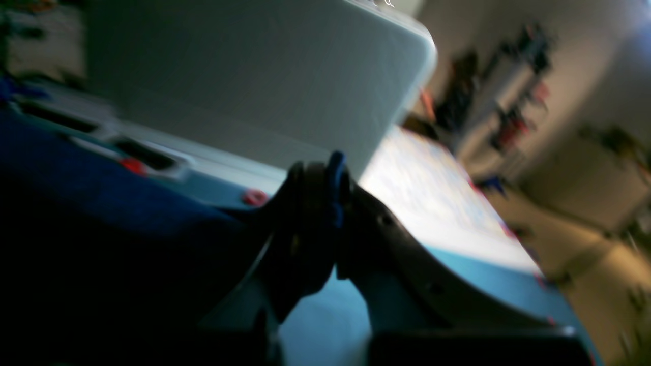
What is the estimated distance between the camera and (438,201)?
966 millimetres

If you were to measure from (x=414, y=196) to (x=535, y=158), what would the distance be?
3322 mm

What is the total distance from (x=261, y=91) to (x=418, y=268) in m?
0.654

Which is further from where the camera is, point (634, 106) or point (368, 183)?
point (634, 106)

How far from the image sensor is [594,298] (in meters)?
2.039

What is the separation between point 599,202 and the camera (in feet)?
9.747

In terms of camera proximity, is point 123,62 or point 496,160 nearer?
point 123,62

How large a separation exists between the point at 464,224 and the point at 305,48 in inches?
28.28

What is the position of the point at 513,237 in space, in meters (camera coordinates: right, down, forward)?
(0.654, 0.185, 0.968)

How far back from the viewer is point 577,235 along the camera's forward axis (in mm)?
2787

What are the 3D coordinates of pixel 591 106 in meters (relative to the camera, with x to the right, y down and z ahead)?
(2.969, -0.871, 3.082)

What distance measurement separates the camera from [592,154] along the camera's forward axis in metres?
3.100

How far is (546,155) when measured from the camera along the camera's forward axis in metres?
3.387

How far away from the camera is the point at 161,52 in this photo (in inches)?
23.69

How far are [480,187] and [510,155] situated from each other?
7.196 ft

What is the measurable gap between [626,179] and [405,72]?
370.7 centimetres

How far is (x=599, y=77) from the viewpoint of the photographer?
2.958 meters

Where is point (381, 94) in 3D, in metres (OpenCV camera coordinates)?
(0.130, -0.212, 0.657)

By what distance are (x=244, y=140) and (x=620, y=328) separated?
2711mm

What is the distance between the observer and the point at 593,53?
9.442 feet

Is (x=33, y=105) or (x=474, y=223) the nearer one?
(x=33, y=105)

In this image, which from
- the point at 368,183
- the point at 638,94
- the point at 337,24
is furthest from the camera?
the point at 638,94

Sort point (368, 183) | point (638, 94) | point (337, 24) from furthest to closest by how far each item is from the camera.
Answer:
point (638, 94)
point (368, 183)
point (337, 24)
